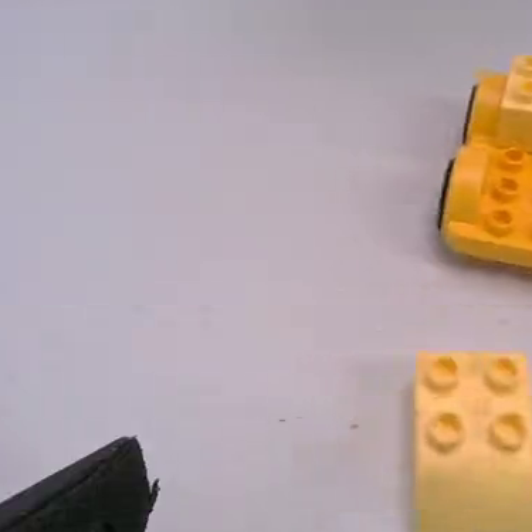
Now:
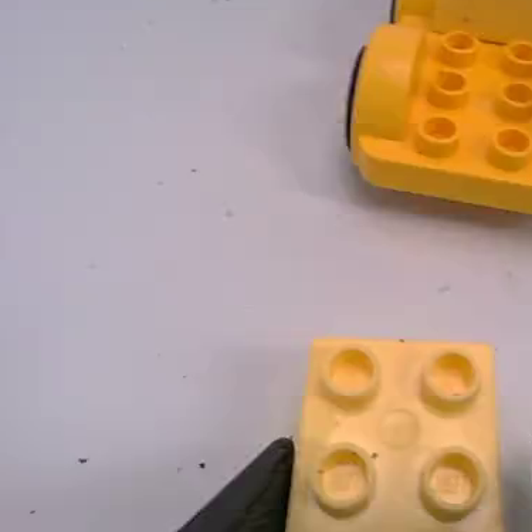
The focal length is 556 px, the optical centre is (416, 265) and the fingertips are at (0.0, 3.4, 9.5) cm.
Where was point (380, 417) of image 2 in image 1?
[462, 396]
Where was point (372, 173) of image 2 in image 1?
[455, 247]
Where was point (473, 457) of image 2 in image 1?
[520, 417]
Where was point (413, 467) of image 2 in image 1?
[485, 424]
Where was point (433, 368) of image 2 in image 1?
[492, 367]
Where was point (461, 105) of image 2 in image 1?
[515, 201]
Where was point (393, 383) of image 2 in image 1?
[468, 377]
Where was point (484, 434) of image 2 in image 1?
[526, 404]
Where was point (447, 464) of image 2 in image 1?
[505, 422]
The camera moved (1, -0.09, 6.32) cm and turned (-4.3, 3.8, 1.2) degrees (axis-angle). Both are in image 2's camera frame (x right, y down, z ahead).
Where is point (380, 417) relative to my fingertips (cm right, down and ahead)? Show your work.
Same point in image 1: (462, 396)
Lens distortion: small
Without the rotation = (462, 396) rotated by (4.3, -3.8, -1.2) degrees = (427, 352)
Shift in y = 352 - 417 = -65 px
Pixels from centre = 352 - 265 = 87 px
Depth = (focal length · move down - pixels from centre · move ahead) / shift = (556 · (-0.09) - 87 · 6.32) / (-65) = (-50.04 - 549.84) / (-65) = -599.88 / (-65) = 9.2 cm
Right of the camera = (x - centre x) · depth / focal length = (380 - 416) · 9.2 / 556 = -0.6 cm
Down from the camera = (y - centre y) · depth / focal length = (417 - 265) · 9.2 / 556 = 2.5 cm
Offset = (right, down, depth) - fingertips = (-0.6, 2.5, 9.2) - (0.0, 3.4, 9.5) = (-0.6, -0.9, -0.3) cm
Between the fingers? yes
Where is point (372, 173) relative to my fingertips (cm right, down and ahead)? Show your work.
Same point in image 1: (455, 247)
Lens distortion: small
Without the rotation = (455, 247) rotated by (4.3, -3.8, -1.2) degrees = (417, 205)
Shift in x = 417 - 372 = 45 px
Pixels from centre = 417 - 416 = 1 px
Depth = (focal length · move right - pixels from centre · move ahead) / shift = (556 · 1 - 1 · 6.32) / 45 = (556 - 6.32) / 45 = 549.68 / 45 = 12.2 cm
Right of the camera = (x - centre x) · depth / focal length = (372 - 416) · 12.2 / 556 = -1.0 cm
Down from the camera = (y - centre y) · depth / focal length = (173 - 265) · 12.2 / 556 = -2.0 cm
Offset = (right, down, depth) - fingertips = (-1.0, -2.0, 12.2) - (0.0, 3.4, 9.5) = (-1.0, -5.4, 2.7) cm
Between the fingers? no
